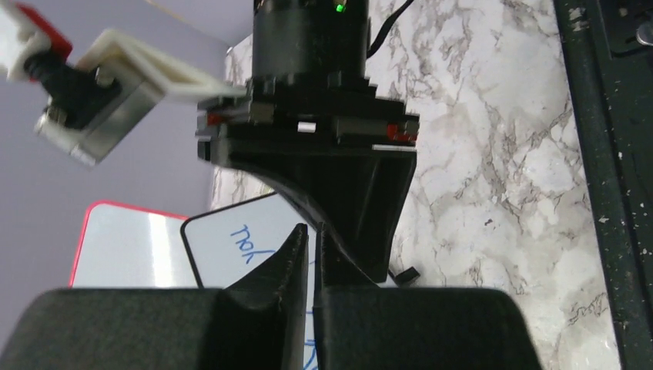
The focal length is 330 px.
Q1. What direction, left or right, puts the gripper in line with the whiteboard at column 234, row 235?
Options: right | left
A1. left

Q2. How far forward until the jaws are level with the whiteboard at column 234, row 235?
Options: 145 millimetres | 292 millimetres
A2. 145 millimetres

